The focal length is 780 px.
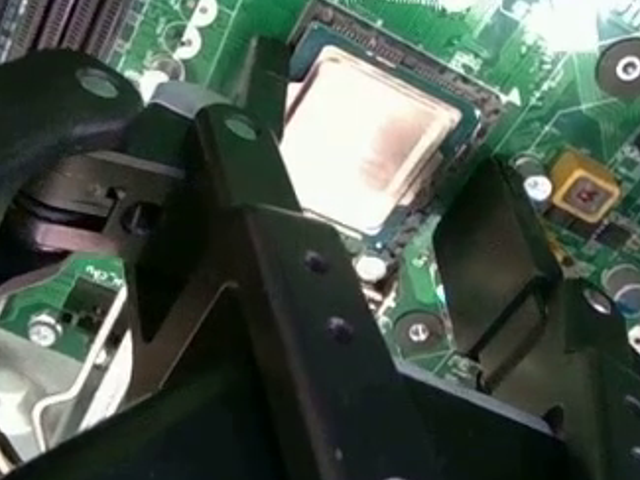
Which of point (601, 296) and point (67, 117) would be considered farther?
point (601, 296)

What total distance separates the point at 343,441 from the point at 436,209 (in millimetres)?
100

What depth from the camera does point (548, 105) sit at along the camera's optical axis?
15.1 cm

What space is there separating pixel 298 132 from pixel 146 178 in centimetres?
4.8

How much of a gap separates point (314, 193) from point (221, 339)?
0.229ft

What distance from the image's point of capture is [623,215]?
0.540 feet

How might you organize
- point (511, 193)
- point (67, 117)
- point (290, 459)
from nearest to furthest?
point (290, 459) < point (67, 117) < point (511, 193)

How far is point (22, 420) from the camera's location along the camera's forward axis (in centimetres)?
19.2

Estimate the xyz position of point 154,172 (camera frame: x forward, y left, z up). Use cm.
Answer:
(10.5, 2.2, 0.9)

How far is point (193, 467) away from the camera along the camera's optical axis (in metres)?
0.07

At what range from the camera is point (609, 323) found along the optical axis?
11.6cm

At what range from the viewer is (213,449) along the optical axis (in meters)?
0.07

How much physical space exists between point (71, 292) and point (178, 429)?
0.389 ft

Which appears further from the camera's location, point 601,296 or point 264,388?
point 601,296

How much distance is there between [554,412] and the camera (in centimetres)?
9.9

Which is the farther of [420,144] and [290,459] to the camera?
[420,144]

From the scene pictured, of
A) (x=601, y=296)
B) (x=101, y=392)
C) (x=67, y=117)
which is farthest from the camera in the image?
(x=101, y=392)

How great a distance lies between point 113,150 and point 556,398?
0.217ft

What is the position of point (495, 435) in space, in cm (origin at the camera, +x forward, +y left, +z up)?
(8.9, -2.0, -2.2)

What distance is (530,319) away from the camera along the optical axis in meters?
0.12

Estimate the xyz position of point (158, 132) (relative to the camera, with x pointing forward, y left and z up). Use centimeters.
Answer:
(11.1, 2.3, 1.5)

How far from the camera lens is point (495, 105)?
149mm

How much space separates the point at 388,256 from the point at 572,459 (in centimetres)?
8.5
